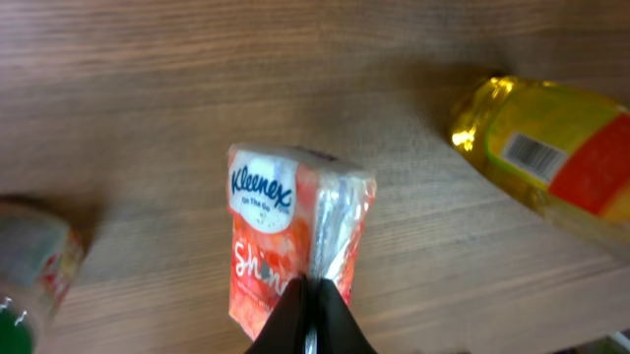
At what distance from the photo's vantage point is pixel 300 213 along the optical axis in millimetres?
90

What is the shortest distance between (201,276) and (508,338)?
0.366 meters

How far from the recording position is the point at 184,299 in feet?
0.756

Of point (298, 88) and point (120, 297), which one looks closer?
point (298, 88)

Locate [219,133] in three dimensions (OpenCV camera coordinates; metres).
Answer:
(-0.052, -0.024, 0.179)

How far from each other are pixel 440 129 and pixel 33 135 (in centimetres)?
23.1

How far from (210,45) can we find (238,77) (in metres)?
0.020

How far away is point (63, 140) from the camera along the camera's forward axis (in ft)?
0.530

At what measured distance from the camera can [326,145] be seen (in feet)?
0.647

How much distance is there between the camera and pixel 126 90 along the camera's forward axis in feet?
0.517

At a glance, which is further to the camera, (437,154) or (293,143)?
(437,154)

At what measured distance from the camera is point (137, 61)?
0.501 ft

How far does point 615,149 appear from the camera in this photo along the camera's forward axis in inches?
5.17

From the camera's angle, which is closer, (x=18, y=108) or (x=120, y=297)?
(x=18, y=108)

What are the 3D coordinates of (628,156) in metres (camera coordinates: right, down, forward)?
(0.127, -0.008, 0.127)

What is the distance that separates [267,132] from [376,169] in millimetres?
78

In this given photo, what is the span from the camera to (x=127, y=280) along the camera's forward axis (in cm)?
21.1
